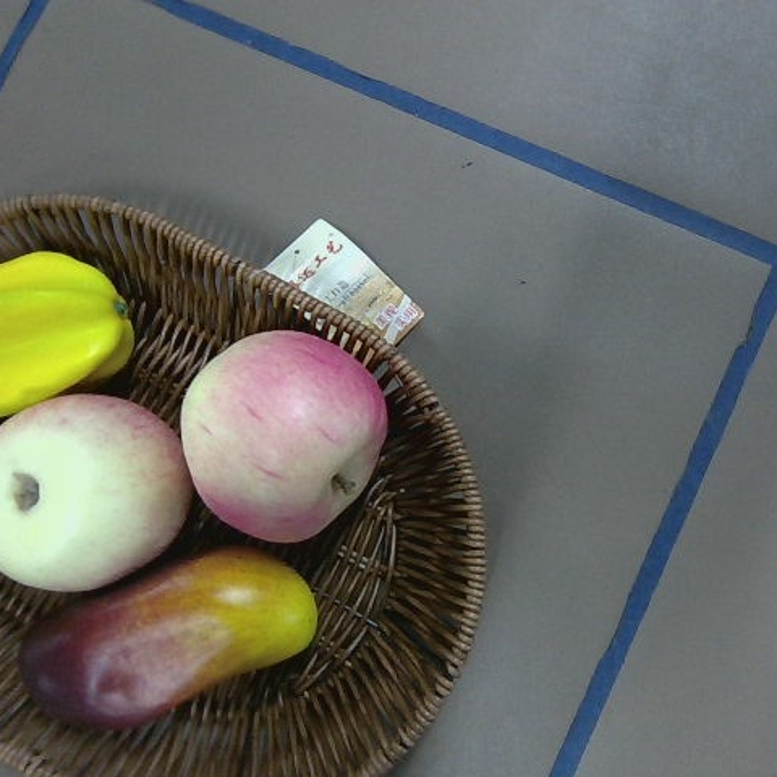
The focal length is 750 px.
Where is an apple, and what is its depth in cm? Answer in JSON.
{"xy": [285, 416], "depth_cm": 27.3}
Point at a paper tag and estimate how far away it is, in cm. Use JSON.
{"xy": [321, 263], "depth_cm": 35.8}
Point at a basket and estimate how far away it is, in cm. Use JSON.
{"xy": [395, 567], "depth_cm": 34.3}
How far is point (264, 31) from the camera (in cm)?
37.9
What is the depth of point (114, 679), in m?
0.289
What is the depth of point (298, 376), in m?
0.279
